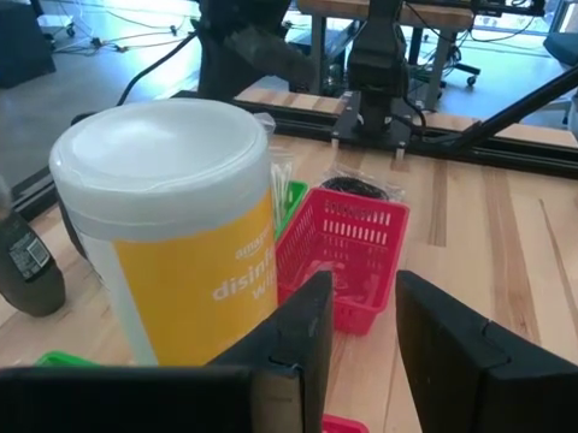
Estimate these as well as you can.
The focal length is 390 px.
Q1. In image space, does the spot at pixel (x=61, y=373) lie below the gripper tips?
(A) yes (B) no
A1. (A) yes

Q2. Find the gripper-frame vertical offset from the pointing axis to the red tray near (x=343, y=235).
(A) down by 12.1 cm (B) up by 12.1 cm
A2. (A) down by 12.1 cm

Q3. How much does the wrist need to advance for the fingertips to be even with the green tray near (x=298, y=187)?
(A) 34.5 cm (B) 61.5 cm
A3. (A) 34.5 cm

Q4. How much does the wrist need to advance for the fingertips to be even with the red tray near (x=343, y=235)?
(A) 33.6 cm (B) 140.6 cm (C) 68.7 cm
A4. (A) 33.6 cm

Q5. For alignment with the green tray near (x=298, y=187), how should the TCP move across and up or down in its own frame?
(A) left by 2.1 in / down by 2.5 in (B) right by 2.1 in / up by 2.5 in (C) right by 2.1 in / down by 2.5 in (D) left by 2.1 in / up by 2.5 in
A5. (A) left by 2.1 in / down by 2.5 in

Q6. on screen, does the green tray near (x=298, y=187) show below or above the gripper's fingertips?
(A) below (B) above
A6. (B) above

